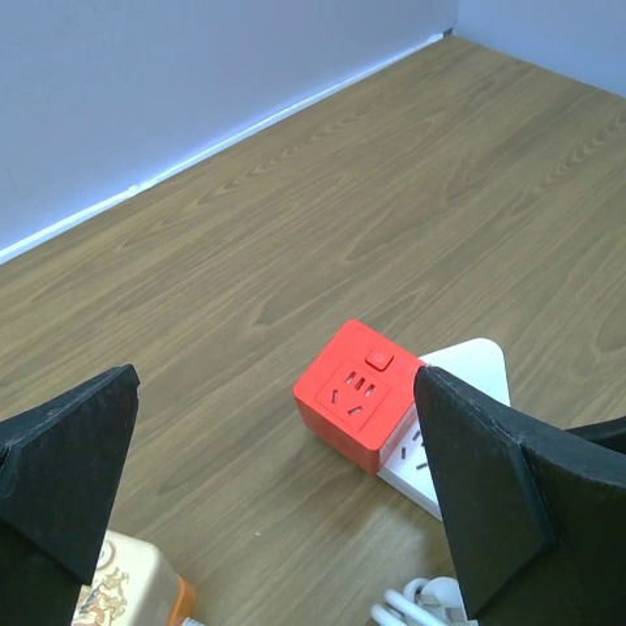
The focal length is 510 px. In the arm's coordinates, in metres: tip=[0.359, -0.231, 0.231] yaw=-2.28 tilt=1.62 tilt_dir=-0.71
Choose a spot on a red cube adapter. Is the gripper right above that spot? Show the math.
Red cube adapter: at (354, 394)
Going straight down, the gripper lands at: (314, 581)
Gap right in the picture ~ 0.029 m
Gap up in the picture ~ 0.071 m
Picture right, in the arm's axes = (cos(yaw), sin(yaw)) = (cos(-2.28), sin(-2.28)) = (-0.651, -0.759)
Picture up, in the arm's axes = (-sin(yaw), cos(yaw)) = (0.759, -0.651)
Move = gap right * picture right + gap up * picture up = 0.029 * (-0.651, -0.759) + 0.071 * (0.759, -0.651) = (0.035, -0.068) m
Goal = tip + move = (0.359, -0.231) + (0.035, -0.068) = (0.394, -0.299) m
Length of the move = sqrt(0.035**2 + (-0.068)**2) = 0.076 m
Lined up (within 0.02 m)? 0.076 >= 0.02, so no
